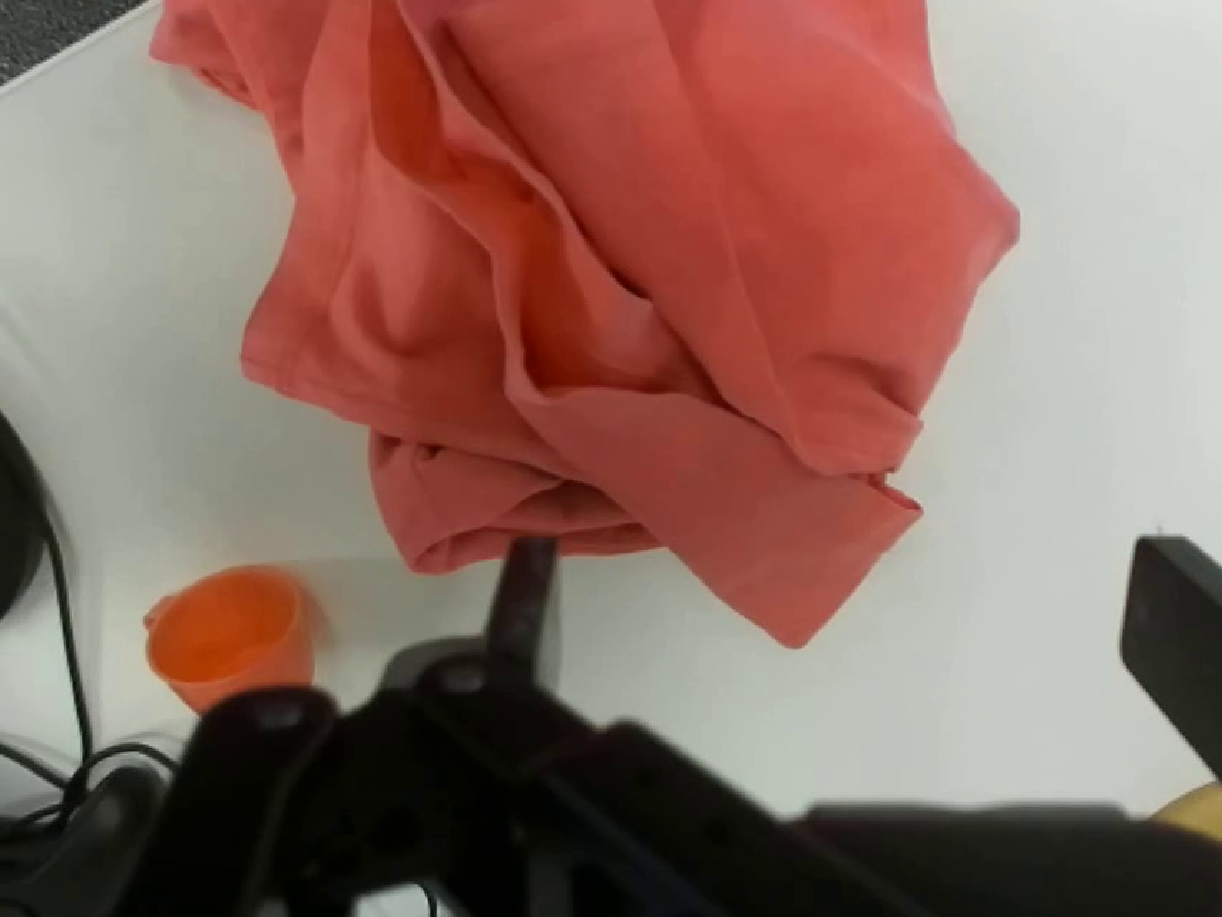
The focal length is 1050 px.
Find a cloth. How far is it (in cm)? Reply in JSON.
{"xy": [652, 231], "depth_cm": 25.9}
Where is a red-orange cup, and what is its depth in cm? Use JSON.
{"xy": [232, 625], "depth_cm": 41.5}
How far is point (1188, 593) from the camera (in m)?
0.14
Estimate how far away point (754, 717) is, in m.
0.47
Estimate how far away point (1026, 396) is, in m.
0.39
